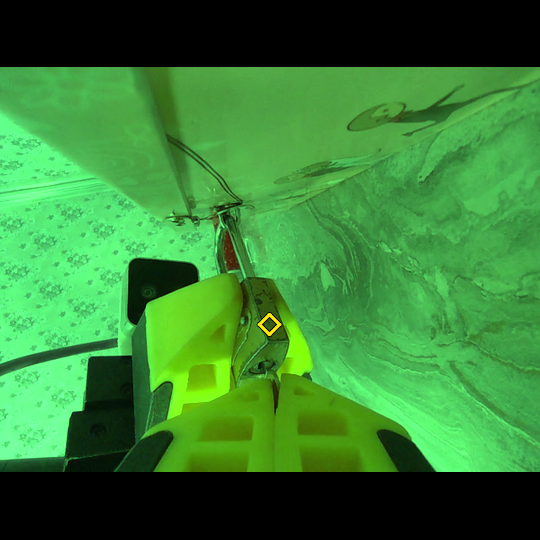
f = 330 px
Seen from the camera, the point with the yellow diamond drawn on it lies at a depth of ten centimetres.
